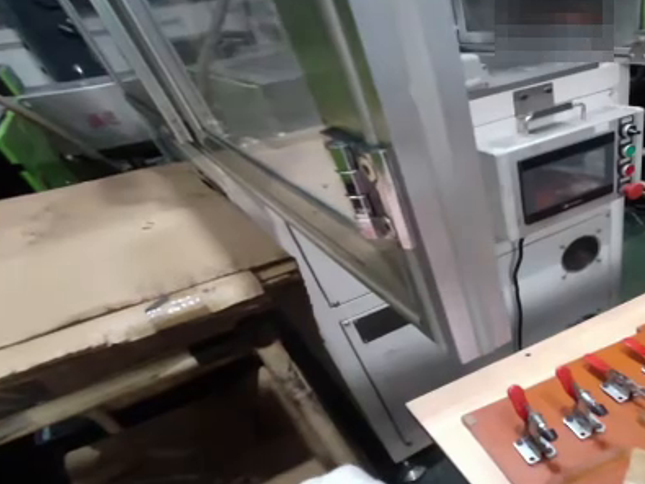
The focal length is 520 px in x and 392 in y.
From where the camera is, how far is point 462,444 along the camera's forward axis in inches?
22.42

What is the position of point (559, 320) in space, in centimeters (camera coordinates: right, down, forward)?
(51.2, 22.7, 103.4)

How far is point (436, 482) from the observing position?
1107 millimetres

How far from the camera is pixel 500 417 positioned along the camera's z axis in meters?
0.573

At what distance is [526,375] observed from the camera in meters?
0.626

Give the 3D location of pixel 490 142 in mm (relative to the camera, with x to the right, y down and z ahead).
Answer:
(248, -198, 736)

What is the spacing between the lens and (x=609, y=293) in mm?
1072

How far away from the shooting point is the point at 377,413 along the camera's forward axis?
39.63 inches

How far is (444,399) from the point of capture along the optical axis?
2.106ft

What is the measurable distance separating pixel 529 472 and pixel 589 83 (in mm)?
733

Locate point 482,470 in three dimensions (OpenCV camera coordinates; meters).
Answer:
(0.174, 0.333, 0.532)

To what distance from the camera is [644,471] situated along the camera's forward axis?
454 mm

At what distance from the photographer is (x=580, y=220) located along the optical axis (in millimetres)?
940
